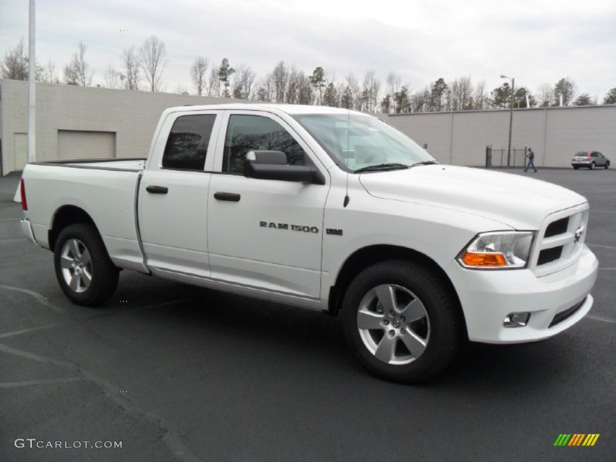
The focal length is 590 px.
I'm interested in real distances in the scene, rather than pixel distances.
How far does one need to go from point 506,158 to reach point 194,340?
2393 inches

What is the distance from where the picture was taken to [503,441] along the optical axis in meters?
3.28

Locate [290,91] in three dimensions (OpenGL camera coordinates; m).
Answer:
(-0.58, 4.70, -19.72)

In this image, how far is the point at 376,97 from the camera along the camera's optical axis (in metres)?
69.2

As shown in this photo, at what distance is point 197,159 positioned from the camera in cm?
518

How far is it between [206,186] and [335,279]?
1449mm

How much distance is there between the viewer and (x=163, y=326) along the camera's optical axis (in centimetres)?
549

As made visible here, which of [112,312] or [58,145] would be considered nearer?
[112,312]

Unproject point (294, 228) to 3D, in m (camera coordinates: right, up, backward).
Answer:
(-0.10, 0.02, -4.39)

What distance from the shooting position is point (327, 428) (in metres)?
3.46

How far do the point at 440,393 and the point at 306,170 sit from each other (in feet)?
5.92

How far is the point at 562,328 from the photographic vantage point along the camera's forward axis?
380 centimetres

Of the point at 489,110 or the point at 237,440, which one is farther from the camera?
the point at 489,110

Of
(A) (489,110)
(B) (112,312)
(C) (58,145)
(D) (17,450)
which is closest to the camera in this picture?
(D) (17,450)

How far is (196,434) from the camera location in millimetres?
3396

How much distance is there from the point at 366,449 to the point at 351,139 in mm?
2500

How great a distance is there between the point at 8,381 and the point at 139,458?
5.20 ft

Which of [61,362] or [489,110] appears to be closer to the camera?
[61,362]

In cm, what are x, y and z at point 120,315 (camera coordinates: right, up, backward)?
(-187, -84, -583)

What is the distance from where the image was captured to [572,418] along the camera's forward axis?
353 centimetres

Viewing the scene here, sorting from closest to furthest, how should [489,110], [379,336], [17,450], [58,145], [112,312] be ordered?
[17,450] → [379,336] → [112,312] → [58,145] → [489,110]

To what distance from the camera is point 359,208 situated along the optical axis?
4090mm

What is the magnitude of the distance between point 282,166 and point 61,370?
7.32 ft
